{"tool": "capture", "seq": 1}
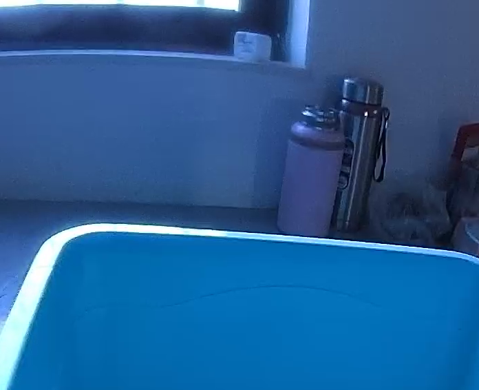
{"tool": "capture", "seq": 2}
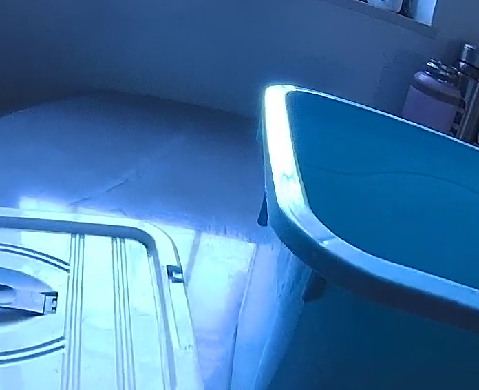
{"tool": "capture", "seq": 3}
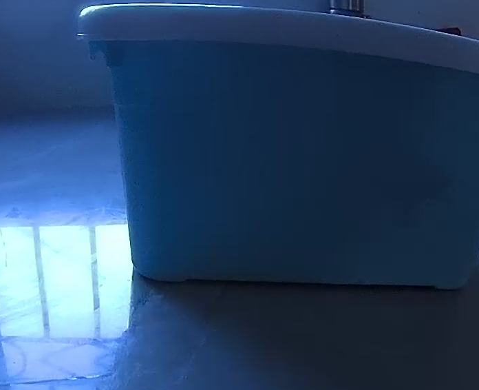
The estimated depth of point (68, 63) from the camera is 92 centimetres.
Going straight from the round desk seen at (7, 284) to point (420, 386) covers 28 centimetres.
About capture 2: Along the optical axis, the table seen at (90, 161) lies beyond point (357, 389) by 38 centimetres.
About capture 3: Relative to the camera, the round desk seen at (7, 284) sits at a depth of 33 centimetres.
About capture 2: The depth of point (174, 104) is 83 centimetres.
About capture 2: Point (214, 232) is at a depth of 50 centimetres.
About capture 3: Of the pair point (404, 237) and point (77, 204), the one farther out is point (77, 204).
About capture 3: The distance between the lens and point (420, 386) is 27 centimetres.
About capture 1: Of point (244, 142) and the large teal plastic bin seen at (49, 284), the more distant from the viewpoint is point (244, 142).
